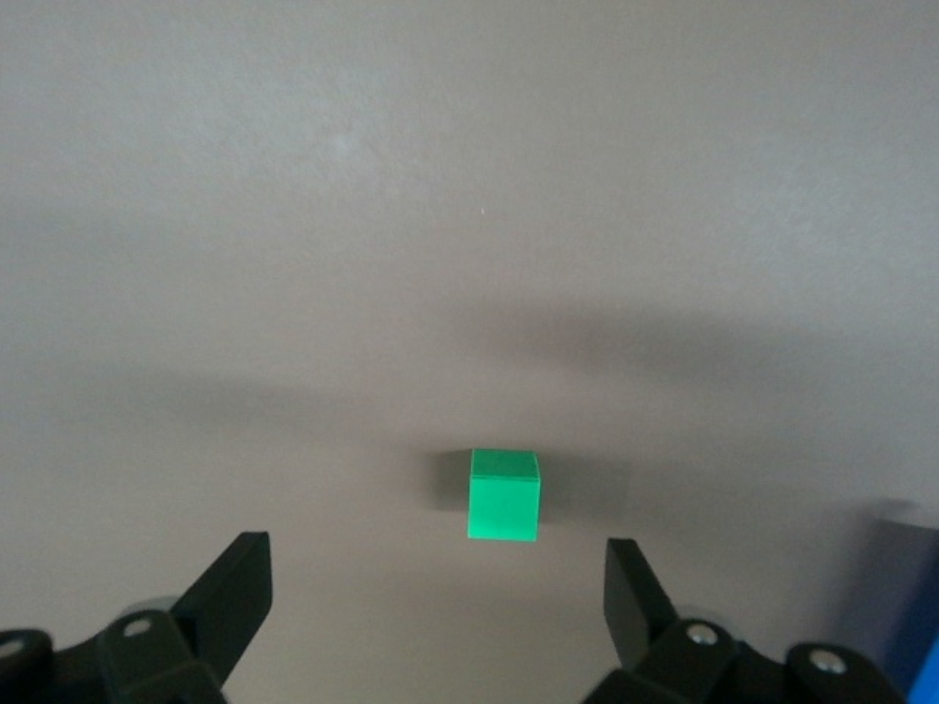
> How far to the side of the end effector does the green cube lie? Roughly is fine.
Roughly 24 millimetres to the right for the green cube.
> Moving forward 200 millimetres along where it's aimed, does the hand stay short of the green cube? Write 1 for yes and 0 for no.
0
